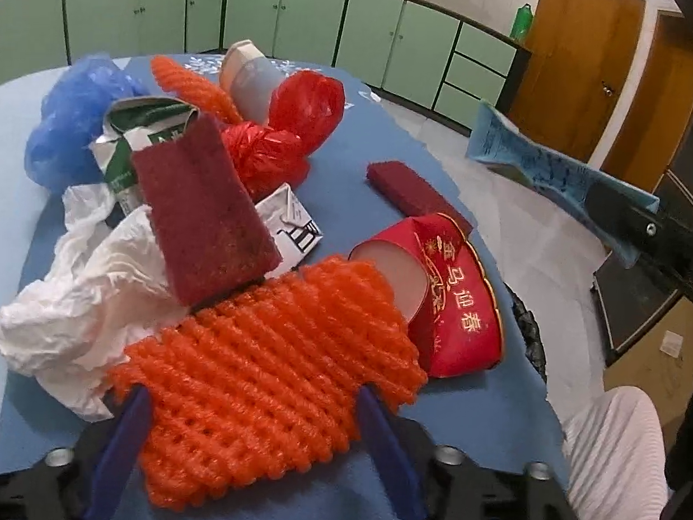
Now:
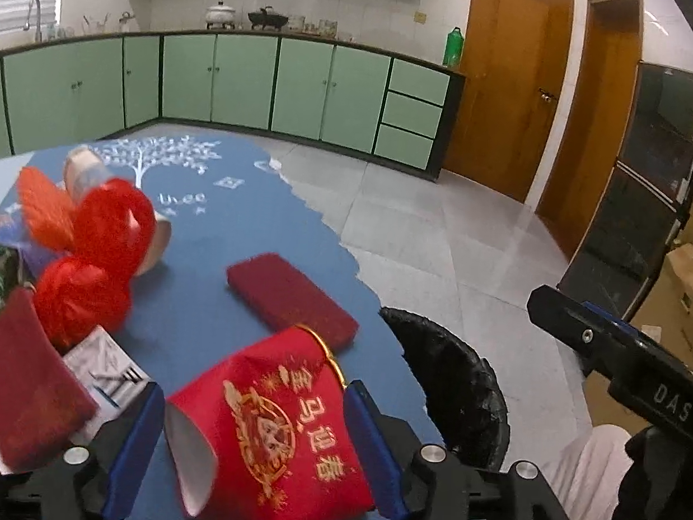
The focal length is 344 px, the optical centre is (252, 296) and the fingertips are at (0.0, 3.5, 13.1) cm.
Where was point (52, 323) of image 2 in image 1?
[242, 173]
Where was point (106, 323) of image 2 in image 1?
[289, 183]
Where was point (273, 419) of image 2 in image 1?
[433, 276]
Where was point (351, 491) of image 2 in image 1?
[485, 343]
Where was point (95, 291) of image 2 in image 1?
[289, 151]
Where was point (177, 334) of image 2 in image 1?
[335, 207]
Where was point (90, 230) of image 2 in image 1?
[293, 102]
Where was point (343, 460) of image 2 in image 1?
[480, 317]
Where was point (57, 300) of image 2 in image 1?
[248, 152]
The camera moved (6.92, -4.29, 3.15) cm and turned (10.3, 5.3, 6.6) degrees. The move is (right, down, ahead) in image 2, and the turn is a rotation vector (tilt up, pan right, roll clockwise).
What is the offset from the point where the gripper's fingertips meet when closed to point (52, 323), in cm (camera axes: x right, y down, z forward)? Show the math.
In image 1: (242, 173)
Lens distortion: too large to triangulate
Depth ≈ 14.3 cm
Right of the camera ≈ -9.5 cm
Down from the camera ≈ 1.3 cm
From the fingertips = (right, down, depth) - fingertips = (-9.5, 1.3, 14.3) - (0.0, 3.5, 13.1) = (-9.5, -2.2, 1.2) cm
If I closed now, would that point be between the fingertips? no
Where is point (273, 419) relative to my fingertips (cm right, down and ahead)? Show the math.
In image 1: (433, 276)
Lens distortion: too large to triangulate
Depth ≈ 13.3 cm
Right of the camera ≈ 0.8 cm
Down from the camera ≈ 5.0 cm
From the fingertips = (right, down, depth) - fingertips = (0.8, 5.0, 13.3) - (0.0, 3.5, 13.1) = (0.8, 1.5, 0.2) cm
If I closed now, would that point be between the fingertips? maybe
